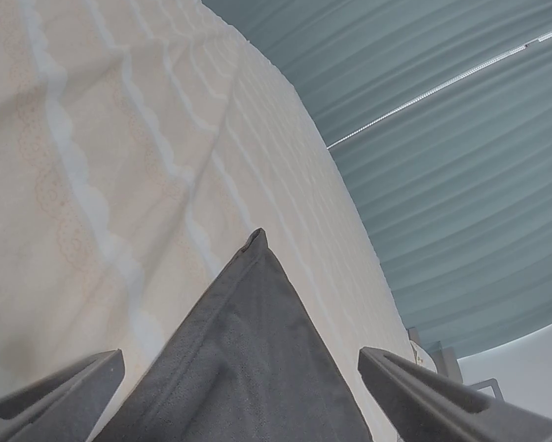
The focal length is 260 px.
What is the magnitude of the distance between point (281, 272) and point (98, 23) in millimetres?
303

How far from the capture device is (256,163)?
1.112 feet

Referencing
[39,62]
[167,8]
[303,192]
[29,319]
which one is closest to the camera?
[29,319]

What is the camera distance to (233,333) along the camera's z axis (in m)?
0.17

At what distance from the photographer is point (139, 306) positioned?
0.12 m

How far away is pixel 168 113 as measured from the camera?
20.4cm

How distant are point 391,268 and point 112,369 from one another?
1.71 metres

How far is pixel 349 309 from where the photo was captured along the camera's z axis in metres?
0.46

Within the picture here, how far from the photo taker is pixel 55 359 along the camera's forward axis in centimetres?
7.1

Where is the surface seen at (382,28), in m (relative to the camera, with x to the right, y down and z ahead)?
(0.646, -1.098, 1.242)

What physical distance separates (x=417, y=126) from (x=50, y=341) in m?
1.64

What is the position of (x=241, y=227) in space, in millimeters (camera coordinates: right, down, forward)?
(-32, 6, 241)

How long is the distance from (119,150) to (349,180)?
1.47m

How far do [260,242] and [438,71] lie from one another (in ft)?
5.24

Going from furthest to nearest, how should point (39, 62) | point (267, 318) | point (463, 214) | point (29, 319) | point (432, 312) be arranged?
1. point (432, 312)
2. point (463, 214)
3. point (267, 318)
4. point (39, 62)
5. point (29, 319)

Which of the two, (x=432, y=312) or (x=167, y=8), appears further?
(x=432, y=312)

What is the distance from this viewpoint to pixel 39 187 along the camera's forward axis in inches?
3.56

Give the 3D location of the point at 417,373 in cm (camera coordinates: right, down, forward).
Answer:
(4.6, 4.7, 6.9)

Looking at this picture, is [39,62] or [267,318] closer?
[39,62]

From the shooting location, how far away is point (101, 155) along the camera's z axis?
5.08 inches

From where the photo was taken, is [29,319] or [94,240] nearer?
[29,319]

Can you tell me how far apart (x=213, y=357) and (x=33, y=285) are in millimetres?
108

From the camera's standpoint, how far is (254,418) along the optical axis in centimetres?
14.2
